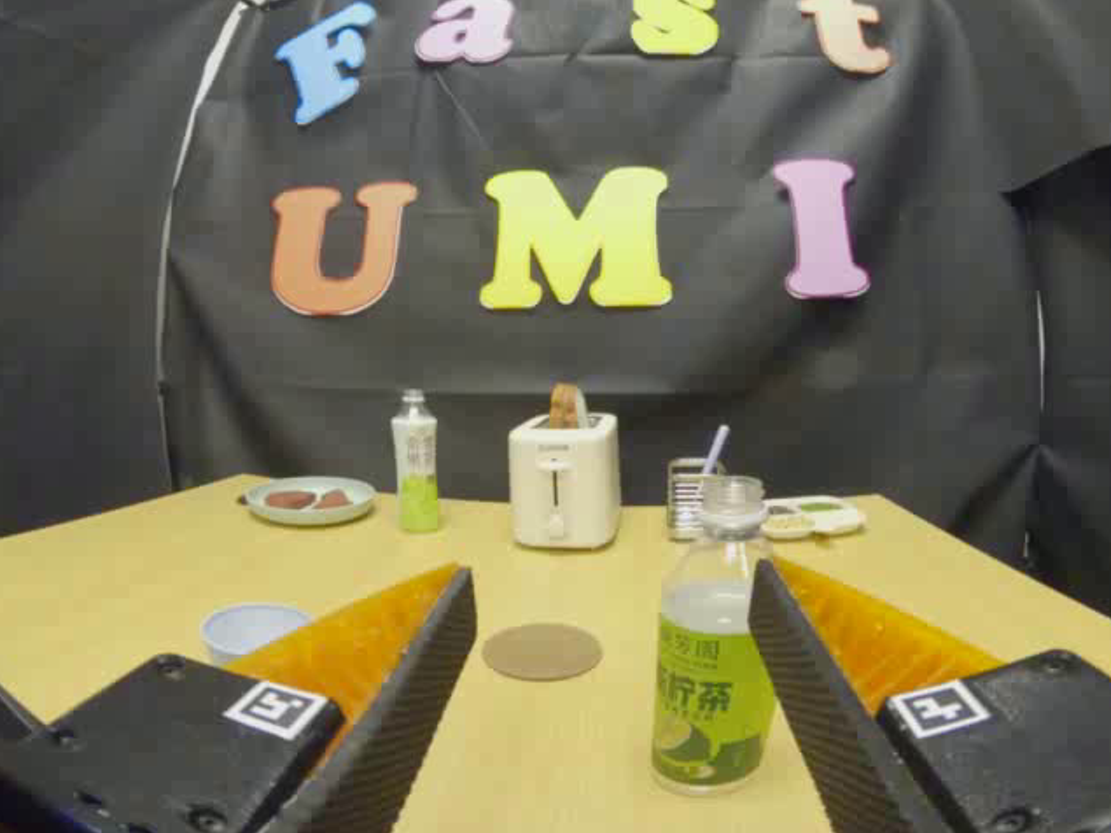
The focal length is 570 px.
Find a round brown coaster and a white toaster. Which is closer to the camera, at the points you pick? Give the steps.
Round brown coaster: at (543, 651), depth ≈ 37.3 cm
White toaster: at (564, 480), depth ≈ 64.5 cm
Depths: 37.3 < 64.5
Closer: round brown coaster
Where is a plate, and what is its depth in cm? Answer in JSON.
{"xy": [310, 499], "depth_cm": 72.0}
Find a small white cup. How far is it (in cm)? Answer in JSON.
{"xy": [252, 630], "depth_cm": 26.4}
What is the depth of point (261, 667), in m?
0.075
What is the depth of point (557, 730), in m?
0.262
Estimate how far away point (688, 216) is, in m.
0.959
